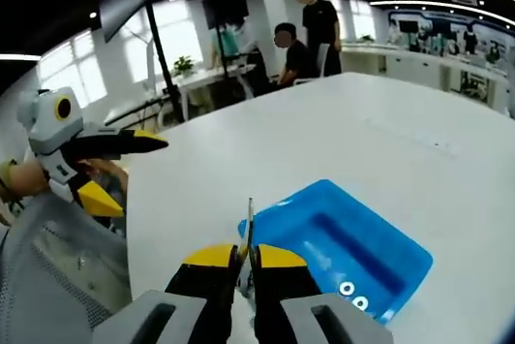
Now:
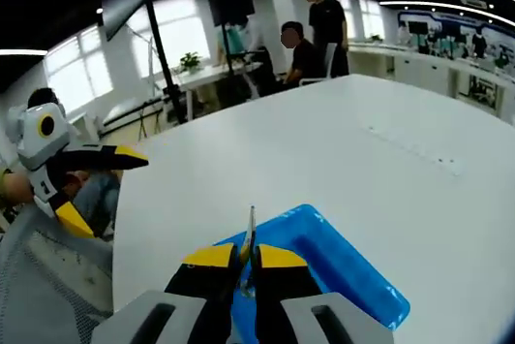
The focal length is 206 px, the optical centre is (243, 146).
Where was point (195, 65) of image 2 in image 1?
[188, 68]
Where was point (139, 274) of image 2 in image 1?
[156, 265]
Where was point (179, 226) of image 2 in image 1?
[193, 216]
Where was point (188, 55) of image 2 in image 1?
[181, 59]
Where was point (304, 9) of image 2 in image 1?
[297, 10]
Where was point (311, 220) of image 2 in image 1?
[325, 197]
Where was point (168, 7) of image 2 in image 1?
[162, 11]
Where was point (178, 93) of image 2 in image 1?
[177, 94]
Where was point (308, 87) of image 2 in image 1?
[303, 86]
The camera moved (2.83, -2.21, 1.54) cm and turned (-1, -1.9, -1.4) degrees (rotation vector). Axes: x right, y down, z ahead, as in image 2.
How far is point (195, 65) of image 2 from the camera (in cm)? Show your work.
In image 1: (188, 68)
Lens distortion: too large to triangulate
Depth ≈ 296.7 cm
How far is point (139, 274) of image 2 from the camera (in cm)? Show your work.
In image 1: (156, 265)
Lens distortion: too large to triangulate
Depth ≈ 21.5 cm
